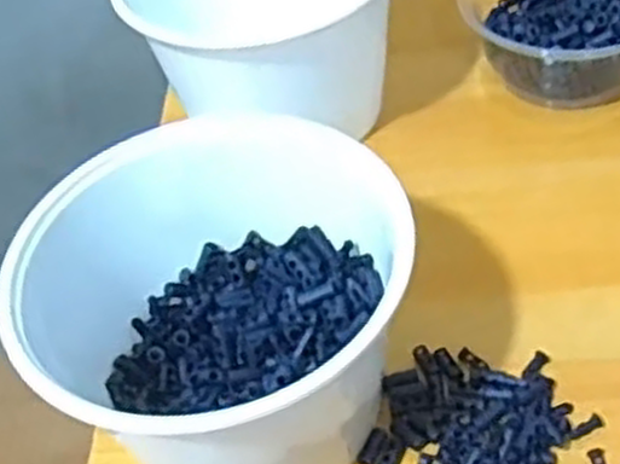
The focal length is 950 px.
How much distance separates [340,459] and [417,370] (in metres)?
0.061

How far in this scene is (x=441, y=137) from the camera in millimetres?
592

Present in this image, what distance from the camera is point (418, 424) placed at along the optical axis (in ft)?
1.453

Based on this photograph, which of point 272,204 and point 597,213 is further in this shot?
point 597,213

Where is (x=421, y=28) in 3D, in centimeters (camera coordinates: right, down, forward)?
(8.0, -14.7, 68.2)

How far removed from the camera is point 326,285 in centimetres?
44.6

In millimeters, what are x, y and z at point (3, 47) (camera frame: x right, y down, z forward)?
(-280, -168, 883)

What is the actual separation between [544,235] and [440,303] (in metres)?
0.077

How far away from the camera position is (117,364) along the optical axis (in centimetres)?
46.4

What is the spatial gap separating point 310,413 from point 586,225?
8.59 inches

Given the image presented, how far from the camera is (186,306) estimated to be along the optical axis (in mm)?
482

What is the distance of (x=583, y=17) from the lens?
0.590 metres

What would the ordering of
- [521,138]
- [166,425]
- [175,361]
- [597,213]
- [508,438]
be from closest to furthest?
[166,425] < [508,438] < [175,361] < [597,213] < [521,138]

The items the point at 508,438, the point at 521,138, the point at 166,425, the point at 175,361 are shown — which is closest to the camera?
the point at 166,425

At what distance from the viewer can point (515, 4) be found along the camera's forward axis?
631 millimetres

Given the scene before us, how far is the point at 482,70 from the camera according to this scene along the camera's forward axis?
0.626 meters

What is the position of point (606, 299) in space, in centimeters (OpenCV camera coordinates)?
(15.4, 3.5, 48.3)

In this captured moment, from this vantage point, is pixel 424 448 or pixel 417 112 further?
pixel 417 112

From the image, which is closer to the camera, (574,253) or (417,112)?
(574,253)

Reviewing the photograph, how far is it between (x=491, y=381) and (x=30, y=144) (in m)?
0.646

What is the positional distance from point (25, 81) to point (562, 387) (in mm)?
639

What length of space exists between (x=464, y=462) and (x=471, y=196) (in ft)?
0.591

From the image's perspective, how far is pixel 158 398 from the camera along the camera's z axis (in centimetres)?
45.5
